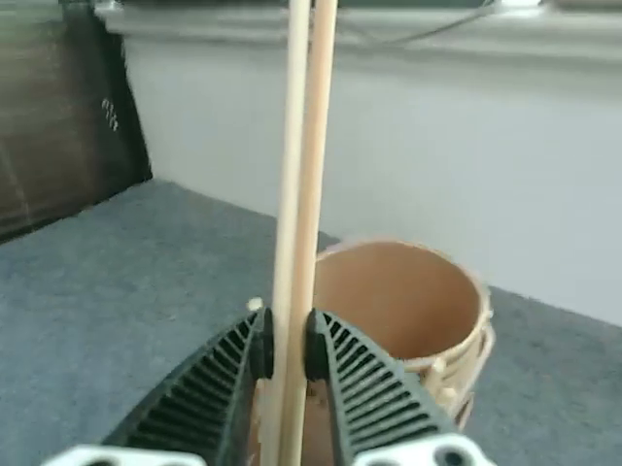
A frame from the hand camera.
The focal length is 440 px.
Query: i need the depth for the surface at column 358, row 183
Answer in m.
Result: The camera is 0.503 m from the surface at column 358, row 183.
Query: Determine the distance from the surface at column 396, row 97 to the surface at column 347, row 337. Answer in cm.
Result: Around 36.1 cm.
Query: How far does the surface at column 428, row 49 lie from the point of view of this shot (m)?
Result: Roughly 0.385 m.
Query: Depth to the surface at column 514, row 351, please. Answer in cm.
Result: 38.5 cm or so.
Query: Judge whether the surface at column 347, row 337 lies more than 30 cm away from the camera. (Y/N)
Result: N
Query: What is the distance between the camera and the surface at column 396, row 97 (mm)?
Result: It's about 428 mm away.
